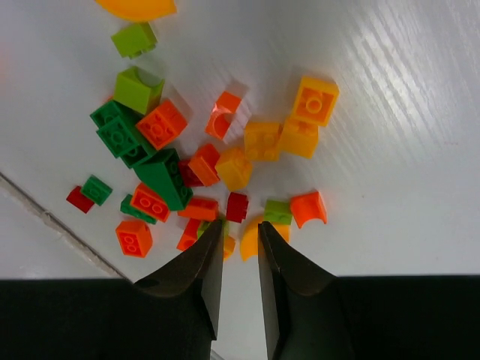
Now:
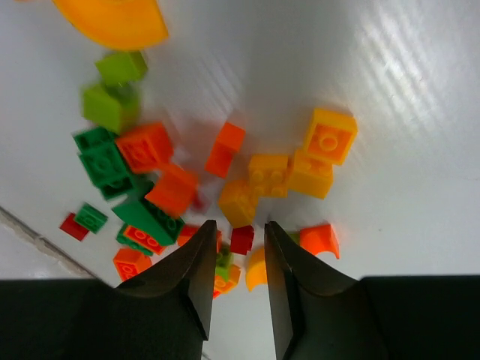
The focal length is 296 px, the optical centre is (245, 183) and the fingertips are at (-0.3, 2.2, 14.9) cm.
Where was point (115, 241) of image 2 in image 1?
[118, 212]
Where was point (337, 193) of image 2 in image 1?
[322, 154]
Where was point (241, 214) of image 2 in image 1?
[238, 179]
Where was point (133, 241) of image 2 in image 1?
[137, 209]
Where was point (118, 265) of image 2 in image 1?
[120, 235]
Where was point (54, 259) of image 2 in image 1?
[58, 234]
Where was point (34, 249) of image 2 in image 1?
[40, 223]
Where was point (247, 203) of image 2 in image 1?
[243, 168]
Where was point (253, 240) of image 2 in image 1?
[247, 209]
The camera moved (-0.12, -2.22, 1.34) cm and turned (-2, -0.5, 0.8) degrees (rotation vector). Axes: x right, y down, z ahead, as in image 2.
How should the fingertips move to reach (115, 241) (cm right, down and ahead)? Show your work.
Same point in image 1: (118, 212)
Lens distortion: small
Corrected for the turn = (118, 212) rotated by (2, 0.5, -0.8) degrees = (122, 203)
Disparity in y = 203 - 241 = -38 px
Pixels from centre = 203 - 183 = 20 px
Depth = (focal length * move down - pixels from centre * move ahead) / disparity = (296 * (-2.22) - 20 * 1.34) / (-38) = (-657.12 - 26.8) / (-38) = -683.92 / (-38) = 18.0 cm
Right of the camera = (x - centre x) * depth / focal length = (115 - 245) * 18.0 / 296 = -7.9 cm
Down from the camera = (y - centre y) * depth / focal length = (241 - 183) * 18.0 / 296 = 3.5 cm
Offset = (right, down, depth) - fingertips = (-7.9, 3.5, 18.0) - (-0.3, 2.2, 14.9) = (-7.6, 1.3, 3.1) cm
If I closed now, would that point be between the fingertips? no
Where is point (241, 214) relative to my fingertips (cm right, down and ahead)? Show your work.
Same point in image 1: (238, 179)
Lens distortion: small
Corrected for the turn = (238, 179) rotated by (2, 0.5, -0.8) degrees = (240, 169)
Disparity in y = 169 - 214 = -45 px
Pixels from centre = 169 - 183 = -14 px
Depth = (focal length * move down - pixels from centre * move ahead) / disparity = (296 * (-2.22) - (-14) * 1.34) / (-45) = (-657.12 - (-18.76)) / (-45) = -638.36 / (-45) = 14.2 cm
Right of the camera = (x - centre x) * depth / focal length = (241 - 245) * 14.2 / 296 = -0.2 cm
Down from the camera = (y - centre y) * depth / focal length = (214 - 183) * 14.2 / 296 = 1.5 cm
Offset = (right, down, depth) - fingertips = (-0.2, 1.5, 14.2) - (-0.3, 2.2, 14.9) = (0.1, -0.7, -0.7) cm
If I closed now, would that point be between the fingertips? yes
